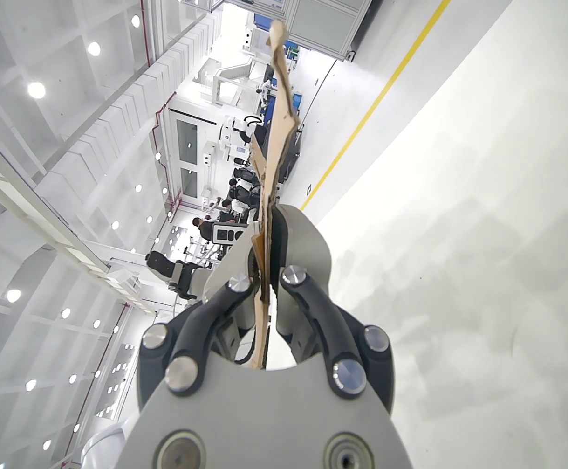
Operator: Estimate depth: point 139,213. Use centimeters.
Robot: 563.9
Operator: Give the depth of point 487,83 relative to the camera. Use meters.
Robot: 0.205
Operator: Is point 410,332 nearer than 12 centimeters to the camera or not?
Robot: No
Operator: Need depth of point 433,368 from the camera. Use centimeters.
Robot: 21.1
